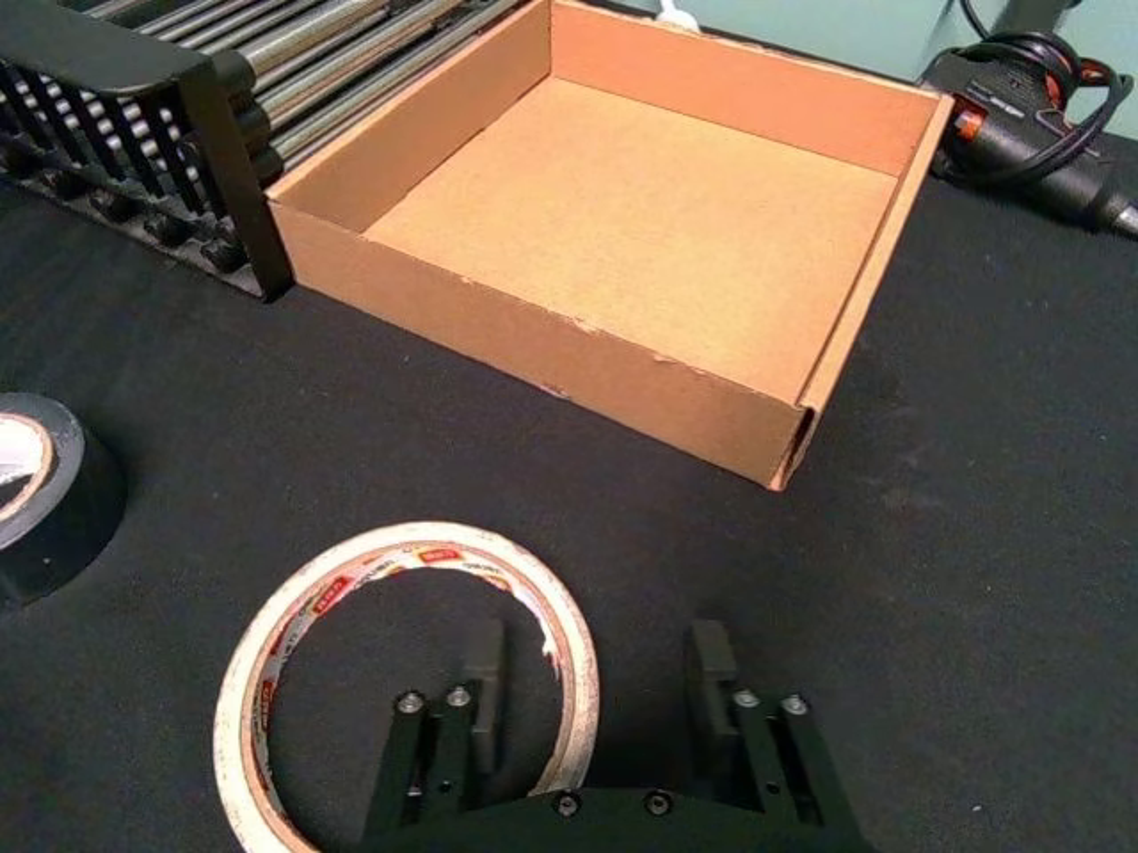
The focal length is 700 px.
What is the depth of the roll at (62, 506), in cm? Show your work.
Physical size ≈ 5.2 cm
Edge pixels: (62, 404), (62, 585)
Size in pixels = 585 - 404 = 181 px
Depth = focal length * physical size / size in pixels = 700 * 5.2 / 181 = 20.1 cm
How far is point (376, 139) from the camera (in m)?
0.278
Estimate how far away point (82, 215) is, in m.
0.299
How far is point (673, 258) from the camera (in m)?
0.283
